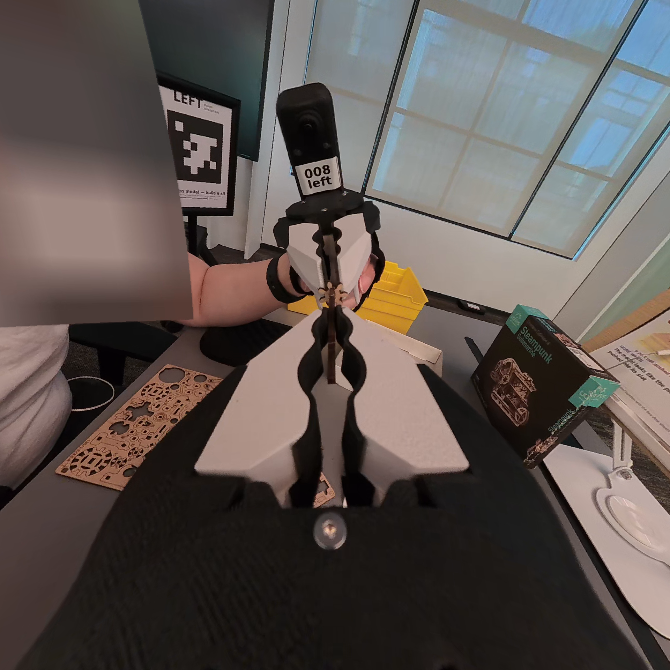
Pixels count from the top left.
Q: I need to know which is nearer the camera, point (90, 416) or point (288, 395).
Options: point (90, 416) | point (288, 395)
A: point (288, 395)
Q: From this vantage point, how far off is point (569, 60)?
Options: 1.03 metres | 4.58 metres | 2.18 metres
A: 2.18 metres
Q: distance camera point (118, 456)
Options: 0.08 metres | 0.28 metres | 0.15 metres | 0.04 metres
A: 0.28 metres
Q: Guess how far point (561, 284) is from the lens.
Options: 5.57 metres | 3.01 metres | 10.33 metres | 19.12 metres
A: 3.01 metres
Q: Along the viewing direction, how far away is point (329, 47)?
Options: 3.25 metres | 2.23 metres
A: 2.23 metres
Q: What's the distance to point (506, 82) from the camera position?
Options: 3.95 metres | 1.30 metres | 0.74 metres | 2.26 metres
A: 2.26 metres
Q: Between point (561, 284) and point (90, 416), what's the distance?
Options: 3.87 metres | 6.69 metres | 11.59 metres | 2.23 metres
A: 3.87 metres
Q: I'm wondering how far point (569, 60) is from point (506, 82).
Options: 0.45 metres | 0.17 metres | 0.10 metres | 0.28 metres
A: 0.45 metres
